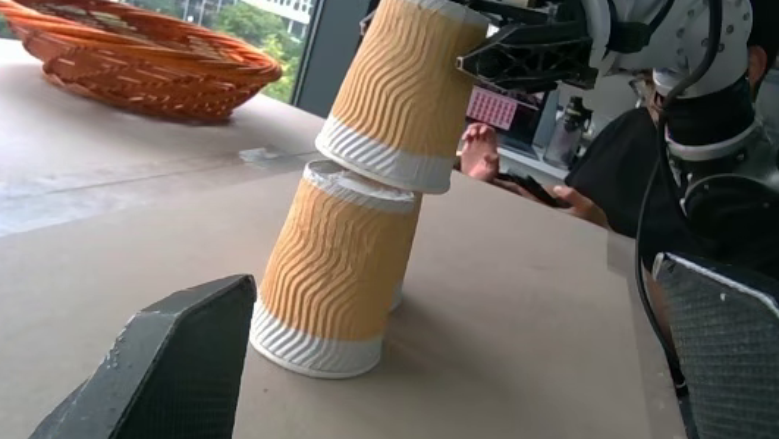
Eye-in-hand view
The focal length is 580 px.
The top cup at (395, 124) is roughly 57 mm across.
Tip to tip, the top cup at (395, 124) measures about 84 mm.
The scene depth at the top cup at (395, 124) is 259 mm.
